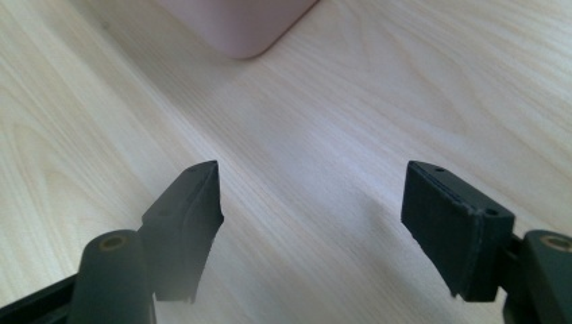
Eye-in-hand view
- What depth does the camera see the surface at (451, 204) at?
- The camera is 0.075 m from the surface at (451, 204).
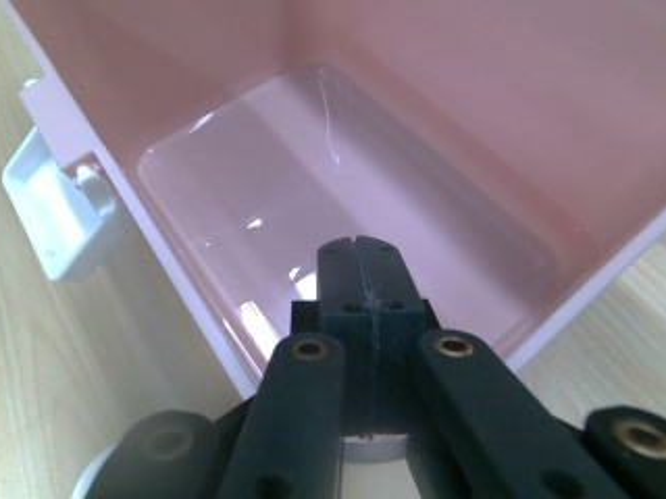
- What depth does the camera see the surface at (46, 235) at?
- The camera is 0.123 m from the surface at (46, 235).
